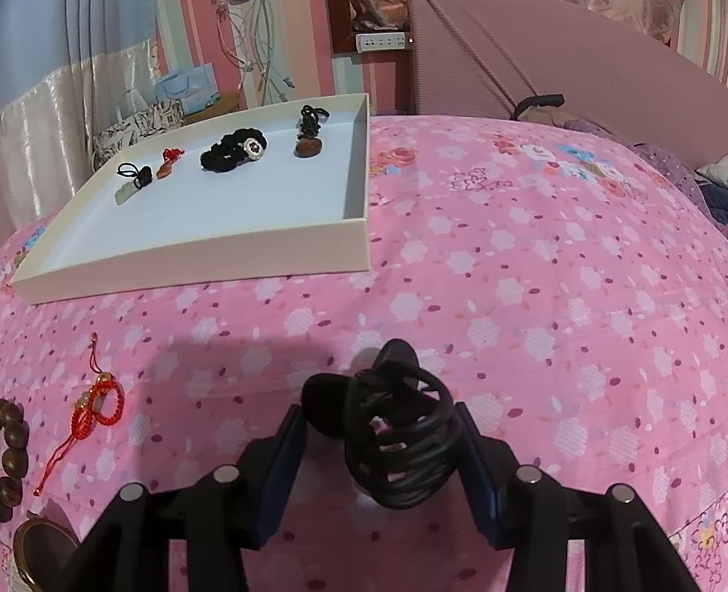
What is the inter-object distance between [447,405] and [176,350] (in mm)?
138

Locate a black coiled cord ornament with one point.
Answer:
(402, 439)

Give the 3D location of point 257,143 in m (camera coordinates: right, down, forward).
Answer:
(-0.103, -0.148, 0.292)

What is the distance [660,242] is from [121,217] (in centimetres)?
47.1

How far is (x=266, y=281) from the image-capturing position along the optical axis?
182mm

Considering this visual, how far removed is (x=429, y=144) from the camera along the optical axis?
27.0 centimetres

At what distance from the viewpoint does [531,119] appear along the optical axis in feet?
2.636

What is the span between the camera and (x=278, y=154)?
0.295 metres

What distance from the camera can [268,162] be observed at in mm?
284

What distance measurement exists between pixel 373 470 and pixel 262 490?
3.1 centimetres

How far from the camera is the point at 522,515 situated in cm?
5.8

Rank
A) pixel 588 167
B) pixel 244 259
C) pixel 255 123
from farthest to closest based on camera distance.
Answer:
pixel 255 123 → pixel 588 167 → pixel 244 259

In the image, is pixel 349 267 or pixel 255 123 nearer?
pixel 349 267

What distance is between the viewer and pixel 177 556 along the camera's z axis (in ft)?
0.281

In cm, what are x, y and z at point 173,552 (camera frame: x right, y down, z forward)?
(-7.7, 9.8, 8.7)

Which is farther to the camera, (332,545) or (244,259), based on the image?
(244,259)

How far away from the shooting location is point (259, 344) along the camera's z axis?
0.505 feet

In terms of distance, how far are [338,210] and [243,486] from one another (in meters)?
0.183
